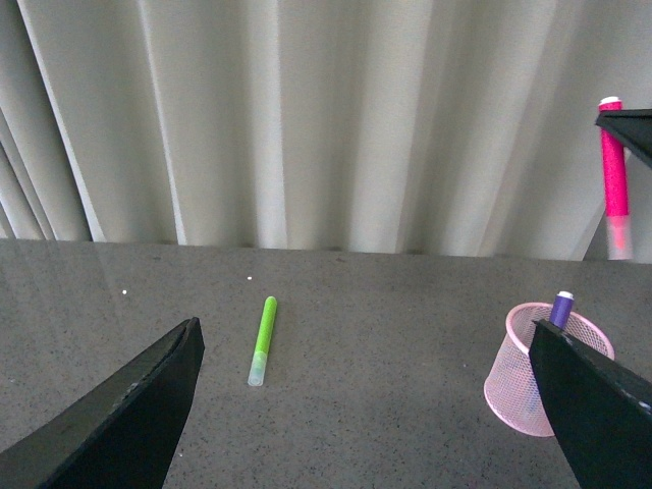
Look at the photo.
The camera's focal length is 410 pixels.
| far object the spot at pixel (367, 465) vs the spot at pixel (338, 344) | the spot at pixel (338, 344) |
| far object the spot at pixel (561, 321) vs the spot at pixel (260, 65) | the spot at pixel (260, 65) |
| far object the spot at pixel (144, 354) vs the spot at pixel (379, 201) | the spot at pixel (379, 201) |
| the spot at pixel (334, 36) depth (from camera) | 49.7 centimeters |
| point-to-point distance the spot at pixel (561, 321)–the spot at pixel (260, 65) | 44.9 centimeters |
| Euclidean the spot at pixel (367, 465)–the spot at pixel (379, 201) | 37.2 centimeters |
